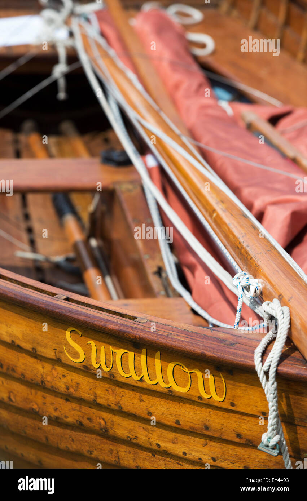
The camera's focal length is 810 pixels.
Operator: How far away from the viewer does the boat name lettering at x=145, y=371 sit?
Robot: 1.37m
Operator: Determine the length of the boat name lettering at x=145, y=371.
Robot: 0.28m
